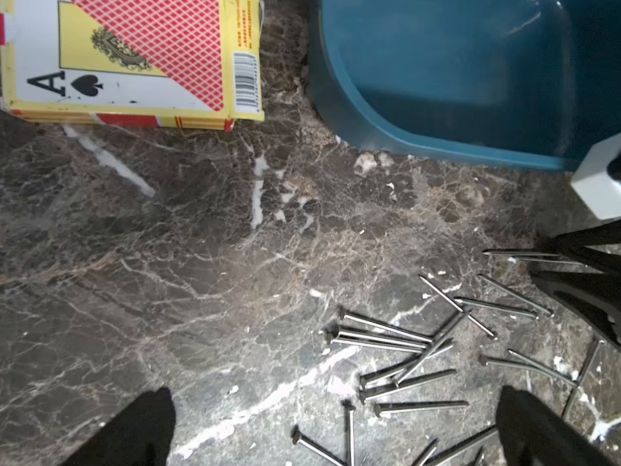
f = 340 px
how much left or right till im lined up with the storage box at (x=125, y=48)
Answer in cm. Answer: left by 9.8 cm
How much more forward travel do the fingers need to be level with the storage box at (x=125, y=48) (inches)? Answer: 4.3 in
